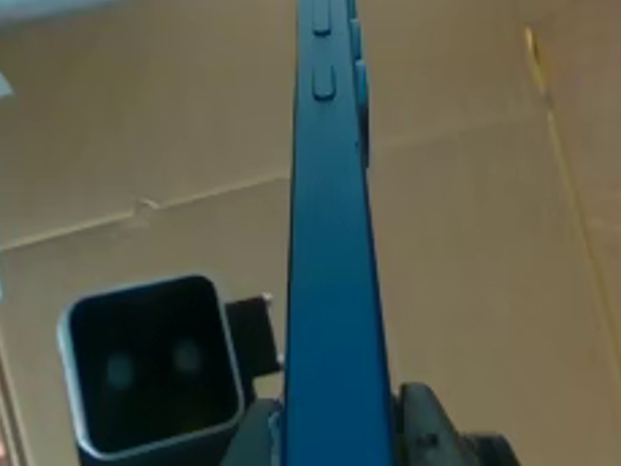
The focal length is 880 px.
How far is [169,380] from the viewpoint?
235 mm

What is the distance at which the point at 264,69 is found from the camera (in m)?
0.856

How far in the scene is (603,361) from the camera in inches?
34.95

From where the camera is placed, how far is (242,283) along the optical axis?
0.858 metres

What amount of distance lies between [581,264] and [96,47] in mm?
525

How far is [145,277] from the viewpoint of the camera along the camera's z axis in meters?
0.851

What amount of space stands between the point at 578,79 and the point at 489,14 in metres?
0.131

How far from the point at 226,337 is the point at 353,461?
0.170 meters

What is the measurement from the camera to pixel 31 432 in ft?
2.782

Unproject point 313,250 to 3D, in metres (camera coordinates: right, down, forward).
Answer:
(0.000, 0.002, 0.094)

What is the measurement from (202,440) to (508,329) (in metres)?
0.689

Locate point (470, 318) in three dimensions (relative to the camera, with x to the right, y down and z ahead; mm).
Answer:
(157, 82, 878)

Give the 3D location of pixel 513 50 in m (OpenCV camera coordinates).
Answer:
(0.206, -0.185, 0.875)

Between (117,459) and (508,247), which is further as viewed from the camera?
(508,247)

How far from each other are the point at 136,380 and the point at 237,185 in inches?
24.72

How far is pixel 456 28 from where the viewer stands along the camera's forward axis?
87.1 centimetres

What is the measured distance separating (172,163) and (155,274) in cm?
10.7

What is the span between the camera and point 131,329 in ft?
0.764

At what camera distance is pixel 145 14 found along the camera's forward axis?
848 mm

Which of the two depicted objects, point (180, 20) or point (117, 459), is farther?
point (180, 20)
